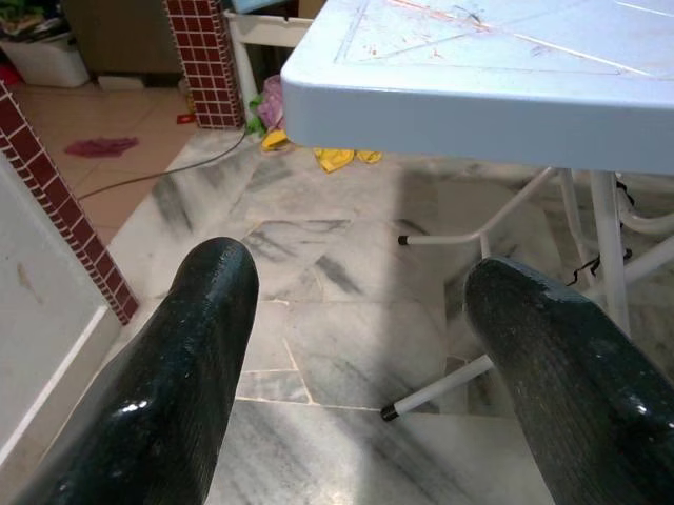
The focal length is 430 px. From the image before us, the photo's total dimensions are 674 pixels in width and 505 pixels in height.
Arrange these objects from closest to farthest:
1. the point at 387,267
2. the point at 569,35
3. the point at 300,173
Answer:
the point at 569,35 → the point at 387,267 → the point at 300,173

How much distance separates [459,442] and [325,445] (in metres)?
0.254

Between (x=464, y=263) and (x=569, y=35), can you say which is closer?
(x=569, y=35)

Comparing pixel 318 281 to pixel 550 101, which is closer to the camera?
pixel 550 101

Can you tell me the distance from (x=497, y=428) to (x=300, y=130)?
769 mm

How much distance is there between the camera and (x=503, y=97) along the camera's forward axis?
9.12 inches

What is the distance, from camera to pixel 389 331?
960 millimetres

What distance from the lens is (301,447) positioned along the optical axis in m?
0.803

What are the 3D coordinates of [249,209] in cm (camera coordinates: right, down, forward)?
(-27.7, -12.7, 126.4)

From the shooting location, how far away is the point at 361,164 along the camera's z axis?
4.607ft

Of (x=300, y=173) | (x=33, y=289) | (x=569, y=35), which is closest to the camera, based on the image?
(x=569, y=35)

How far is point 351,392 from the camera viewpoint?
0.868 metres

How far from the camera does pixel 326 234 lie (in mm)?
1183

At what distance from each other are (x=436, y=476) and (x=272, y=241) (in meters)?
0.696

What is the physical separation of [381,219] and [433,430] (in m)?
0.598

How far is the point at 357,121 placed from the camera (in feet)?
0.828

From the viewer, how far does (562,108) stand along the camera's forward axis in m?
0.229

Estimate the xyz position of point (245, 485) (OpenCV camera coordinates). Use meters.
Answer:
(-0.174, 0.421, 0.762)

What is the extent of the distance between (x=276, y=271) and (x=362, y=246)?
0.239 metres

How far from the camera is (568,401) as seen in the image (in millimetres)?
66

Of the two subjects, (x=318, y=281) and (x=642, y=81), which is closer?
(x=642, y=81)

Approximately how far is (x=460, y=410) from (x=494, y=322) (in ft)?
2.729

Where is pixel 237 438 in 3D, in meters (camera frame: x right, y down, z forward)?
(-0.202, 0.360, 0.817)
